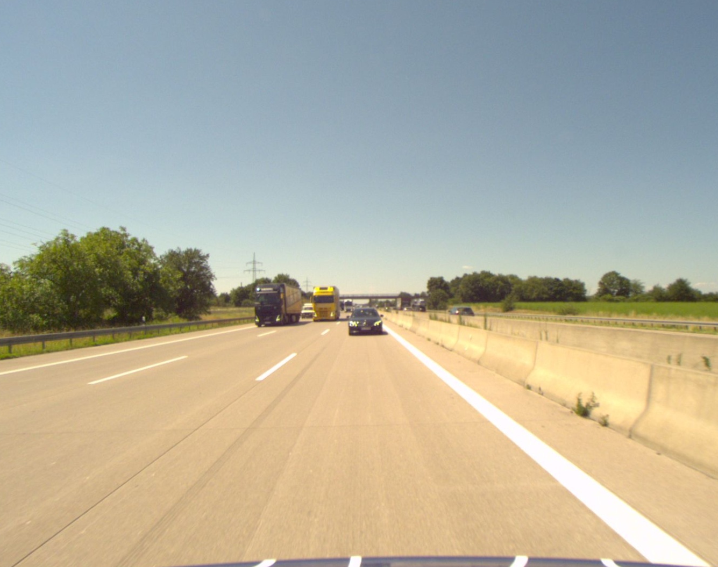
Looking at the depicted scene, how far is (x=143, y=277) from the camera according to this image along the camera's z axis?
4275 cm

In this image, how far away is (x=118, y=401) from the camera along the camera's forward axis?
9.04 m

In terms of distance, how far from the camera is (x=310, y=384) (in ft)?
34.7

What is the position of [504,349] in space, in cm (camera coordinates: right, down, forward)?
(313, 144, 1054)

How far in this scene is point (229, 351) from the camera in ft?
62.7

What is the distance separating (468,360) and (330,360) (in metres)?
4.20

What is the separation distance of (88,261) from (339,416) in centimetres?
3456

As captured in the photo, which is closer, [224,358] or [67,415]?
[67,415]

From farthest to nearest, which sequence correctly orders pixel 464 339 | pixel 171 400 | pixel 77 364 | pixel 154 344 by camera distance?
pixel 154 344, pixel 77 364, pixel 464 339, pixel 171 400

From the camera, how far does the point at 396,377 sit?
439 inches

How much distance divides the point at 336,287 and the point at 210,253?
16130 millimetres

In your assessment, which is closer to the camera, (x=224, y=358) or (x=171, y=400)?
(x=171, y=400)

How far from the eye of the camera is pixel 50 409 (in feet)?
27.8

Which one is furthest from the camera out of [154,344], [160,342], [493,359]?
[160,342]

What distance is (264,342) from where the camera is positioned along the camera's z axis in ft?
75.8

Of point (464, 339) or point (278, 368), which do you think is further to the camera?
point (464, 339)

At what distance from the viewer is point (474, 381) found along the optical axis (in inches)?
403

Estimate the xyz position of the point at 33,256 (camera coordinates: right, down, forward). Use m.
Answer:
(-24.40, -1.96, 36.66)

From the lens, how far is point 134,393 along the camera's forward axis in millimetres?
9865

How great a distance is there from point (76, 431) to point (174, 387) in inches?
145

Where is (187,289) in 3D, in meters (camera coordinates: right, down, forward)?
(-20.30, 0.84, 57.77)

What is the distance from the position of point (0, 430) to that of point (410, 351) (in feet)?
40.3

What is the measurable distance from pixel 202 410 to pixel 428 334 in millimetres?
15347
